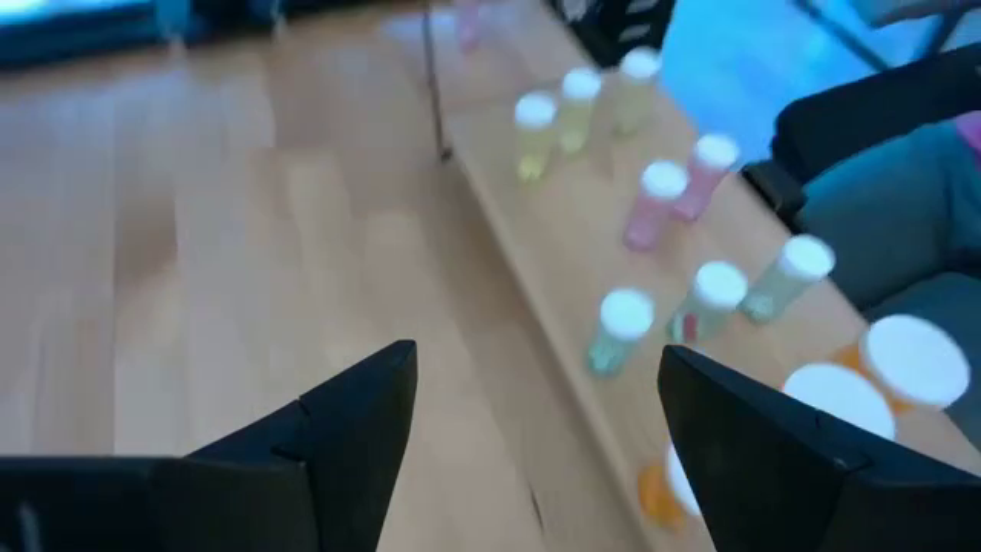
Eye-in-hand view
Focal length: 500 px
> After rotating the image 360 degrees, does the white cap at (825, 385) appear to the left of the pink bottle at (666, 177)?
No.
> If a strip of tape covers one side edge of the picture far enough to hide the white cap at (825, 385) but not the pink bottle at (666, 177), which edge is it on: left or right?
Right.
